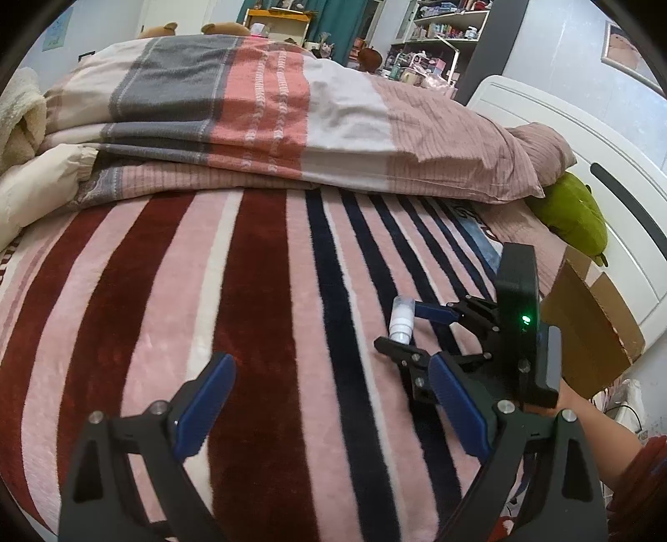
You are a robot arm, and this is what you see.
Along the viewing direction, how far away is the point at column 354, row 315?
roughly 27 cm
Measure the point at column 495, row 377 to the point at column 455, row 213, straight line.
roughly 53 cm
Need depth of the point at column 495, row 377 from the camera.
roughly 15 cm
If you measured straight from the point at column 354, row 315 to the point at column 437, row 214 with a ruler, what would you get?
roughly 39 cm
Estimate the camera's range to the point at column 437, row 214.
roughly 54 cm
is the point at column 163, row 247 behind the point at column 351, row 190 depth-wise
no
